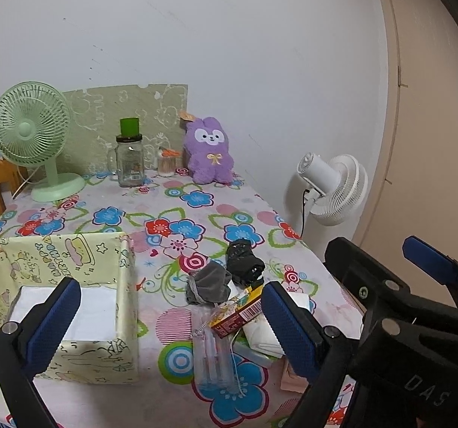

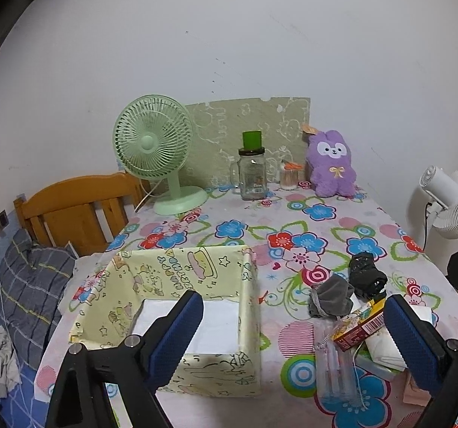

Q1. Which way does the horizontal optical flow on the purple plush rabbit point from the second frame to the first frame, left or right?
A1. Left

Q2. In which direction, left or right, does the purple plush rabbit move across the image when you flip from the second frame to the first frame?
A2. Left

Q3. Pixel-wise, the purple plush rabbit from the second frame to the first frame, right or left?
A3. Left

